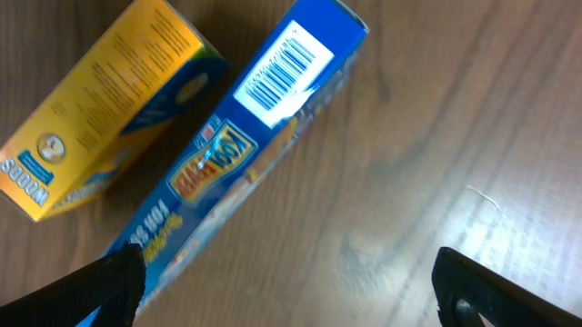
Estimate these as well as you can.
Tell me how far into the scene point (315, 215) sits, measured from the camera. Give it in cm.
20.9
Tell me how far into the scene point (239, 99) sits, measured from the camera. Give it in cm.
10.6
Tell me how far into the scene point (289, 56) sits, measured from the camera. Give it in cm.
10.4
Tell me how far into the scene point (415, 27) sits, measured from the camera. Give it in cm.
19.1
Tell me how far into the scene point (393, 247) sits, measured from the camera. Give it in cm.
20.7
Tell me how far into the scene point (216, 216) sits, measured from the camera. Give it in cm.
13.0
